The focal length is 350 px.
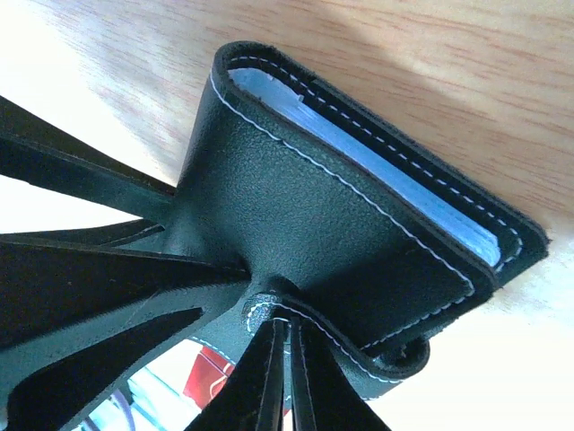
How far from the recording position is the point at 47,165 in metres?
0.080

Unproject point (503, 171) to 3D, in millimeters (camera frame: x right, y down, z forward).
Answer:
(41, -8, 66)

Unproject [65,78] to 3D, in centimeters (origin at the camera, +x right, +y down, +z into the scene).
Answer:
(-8.4, -5.1, 13.3)

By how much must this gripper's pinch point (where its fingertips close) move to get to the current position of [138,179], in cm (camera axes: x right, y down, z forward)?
(-4.1, -4.3, 0.2)

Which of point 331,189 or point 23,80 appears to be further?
point 23,80

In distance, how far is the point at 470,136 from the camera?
6.6 centimetres

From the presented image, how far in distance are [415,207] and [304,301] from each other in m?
0.039

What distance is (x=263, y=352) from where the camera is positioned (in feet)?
0.241

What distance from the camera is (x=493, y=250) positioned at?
68mm

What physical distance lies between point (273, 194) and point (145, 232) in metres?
0.055

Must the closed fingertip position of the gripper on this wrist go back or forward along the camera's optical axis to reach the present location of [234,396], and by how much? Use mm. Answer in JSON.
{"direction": "back", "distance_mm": 38}

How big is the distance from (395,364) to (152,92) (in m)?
0.103

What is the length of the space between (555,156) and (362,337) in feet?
0.175

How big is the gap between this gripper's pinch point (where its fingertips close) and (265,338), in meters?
0.017

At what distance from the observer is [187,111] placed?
0.105 m

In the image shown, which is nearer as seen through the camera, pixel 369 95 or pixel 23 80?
pixel 369 95

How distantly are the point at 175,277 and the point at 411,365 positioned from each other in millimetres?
59

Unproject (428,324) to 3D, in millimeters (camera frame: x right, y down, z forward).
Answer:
(29, 22, 70)

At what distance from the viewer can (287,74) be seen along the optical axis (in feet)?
0.257

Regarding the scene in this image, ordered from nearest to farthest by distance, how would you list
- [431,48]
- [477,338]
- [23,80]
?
[431,48] → [477,338] → [23,80]

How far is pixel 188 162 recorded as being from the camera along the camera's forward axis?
0.089m

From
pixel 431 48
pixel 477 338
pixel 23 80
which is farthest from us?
pixel 23 80

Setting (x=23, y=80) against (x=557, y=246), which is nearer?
(x=557, y=246)

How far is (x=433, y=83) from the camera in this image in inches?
2.56

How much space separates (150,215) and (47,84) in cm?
8.6

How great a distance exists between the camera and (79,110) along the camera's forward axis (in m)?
0.139

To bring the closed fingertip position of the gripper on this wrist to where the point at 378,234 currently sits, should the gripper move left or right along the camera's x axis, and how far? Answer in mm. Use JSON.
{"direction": "right", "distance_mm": 17}
